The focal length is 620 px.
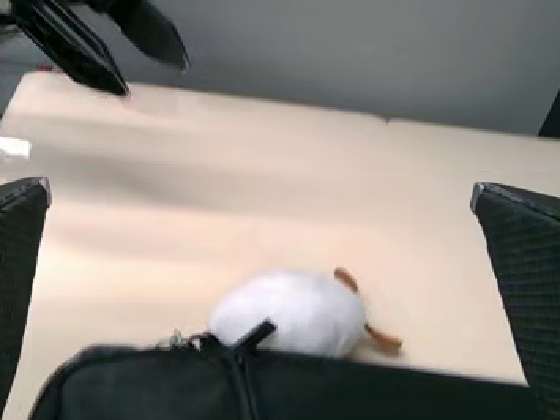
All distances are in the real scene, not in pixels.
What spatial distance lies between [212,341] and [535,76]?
64.3 cm

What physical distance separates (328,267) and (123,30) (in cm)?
21.6

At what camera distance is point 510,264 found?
0.328 feet

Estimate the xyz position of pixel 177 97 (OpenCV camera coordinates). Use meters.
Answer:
(-0.107, -0.117, 0.627)

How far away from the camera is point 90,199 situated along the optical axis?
43.3cm

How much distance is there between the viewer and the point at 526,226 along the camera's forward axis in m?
0.095

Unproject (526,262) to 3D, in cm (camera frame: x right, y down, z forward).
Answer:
(3.5, 0.7, 9.5)

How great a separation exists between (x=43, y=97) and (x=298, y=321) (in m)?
0.350

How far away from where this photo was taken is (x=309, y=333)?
0.355 metres

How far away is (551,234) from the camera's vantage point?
3.49 inches

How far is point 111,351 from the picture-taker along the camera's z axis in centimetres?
31.9

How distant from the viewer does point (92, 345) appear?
0.332 meters

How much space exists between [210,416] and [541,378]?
0.216 metres

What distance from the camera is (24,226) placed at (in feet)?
0.293

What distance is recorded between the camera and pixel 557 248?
87 millimetres

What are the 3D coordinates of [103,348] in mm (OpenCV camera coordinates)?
(-93, 72, 323)
